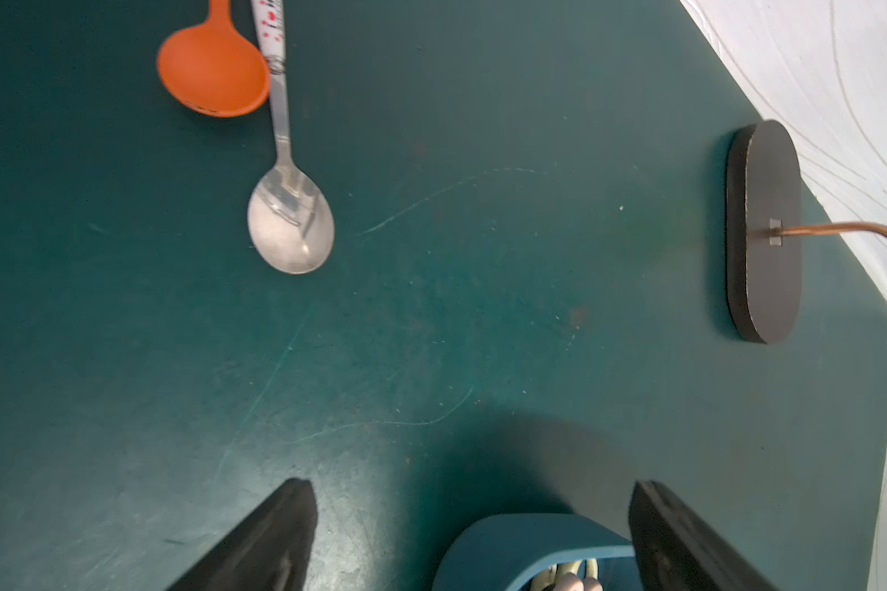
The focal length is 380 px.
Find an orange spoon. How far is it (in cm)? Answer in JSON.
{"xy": [213, 67], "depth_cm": 16.2}
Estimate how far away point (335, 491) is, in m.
0.197
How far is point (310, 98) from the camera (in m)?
0.192
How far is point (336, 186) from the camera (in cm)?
19.8
